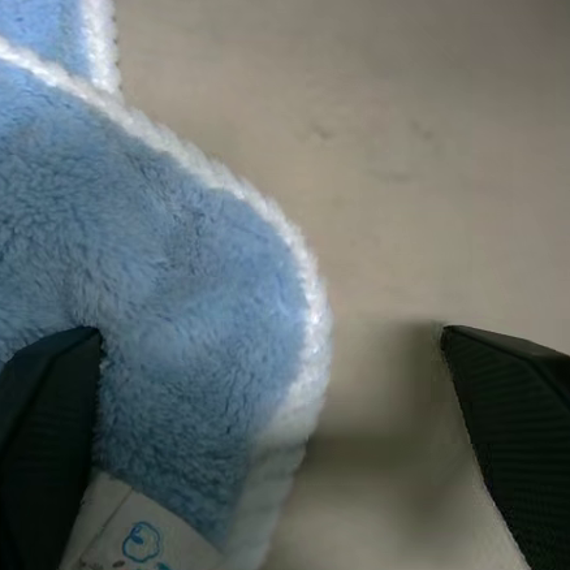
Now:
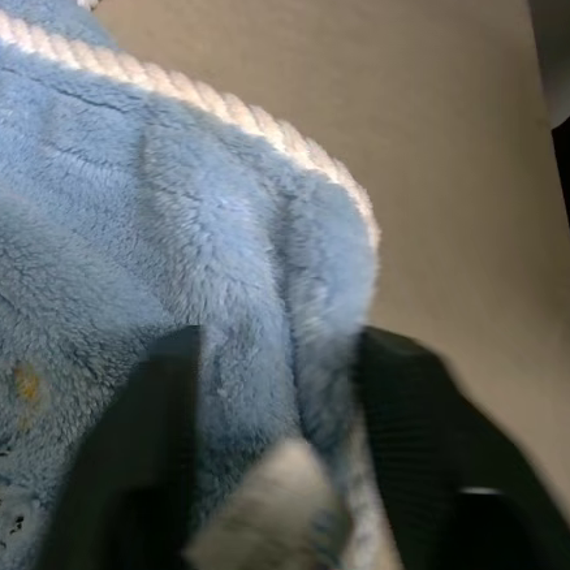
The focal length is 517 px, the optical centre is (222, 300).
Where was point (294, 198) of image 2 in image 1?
moved
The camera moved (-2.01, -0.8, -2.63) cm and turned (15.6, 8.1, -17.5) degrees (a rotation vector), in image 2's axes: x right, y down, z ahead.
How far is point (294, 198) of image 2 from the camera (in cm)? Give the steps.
In image 1: it moved, so can't triangulate
Depth by eye ≈ 10.6 cm
